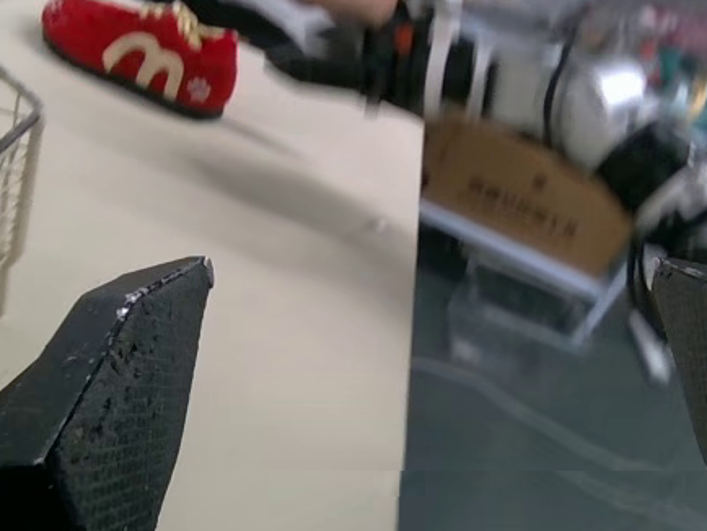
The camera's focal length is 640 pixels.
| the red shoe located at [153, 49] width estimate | 6.8 cm |
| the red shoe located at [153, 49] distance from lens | 46.8 cm |
